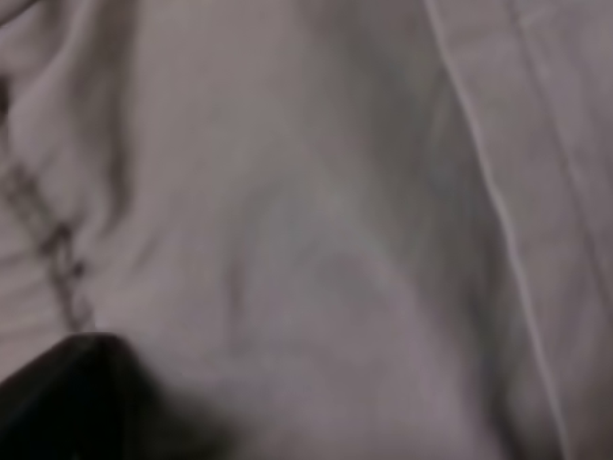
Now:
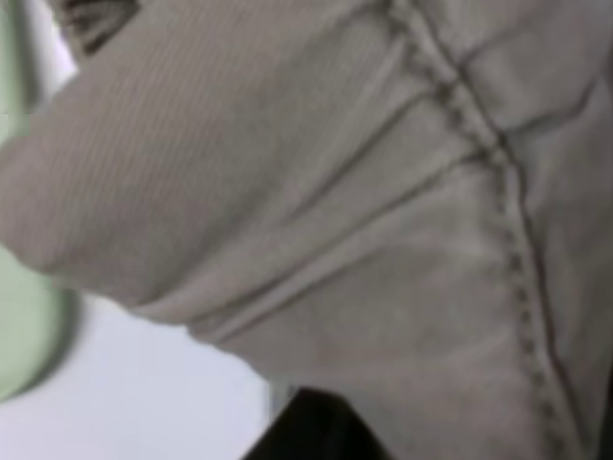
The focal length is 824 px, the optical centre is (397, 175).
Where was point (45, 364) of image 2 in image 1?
out of view
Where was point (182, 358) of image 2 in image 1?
out of view
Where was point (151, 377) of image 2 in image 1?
out of view
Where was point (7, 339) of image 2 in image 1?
out of view
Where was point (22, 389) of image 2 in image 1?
out of view
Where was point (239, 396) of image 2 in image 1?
out of view
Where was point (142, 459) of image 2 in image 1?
out of view
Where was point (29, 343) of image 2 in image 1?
out of view
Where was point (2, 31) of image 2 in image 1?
out of view
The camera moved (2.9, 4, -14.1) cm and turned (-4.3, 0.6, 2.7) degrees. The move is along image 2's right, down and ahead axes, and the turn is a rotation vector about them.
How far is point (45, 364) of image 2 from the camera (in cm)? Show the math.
Match in image 1: out of view, so can't triangulate
Depth by eye ≈ 28.6 cm
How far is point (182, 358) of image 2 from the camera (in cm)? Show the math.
Match in image 1: out of view, so can't triangulate
Depth by eye ≈ 29.3 cm
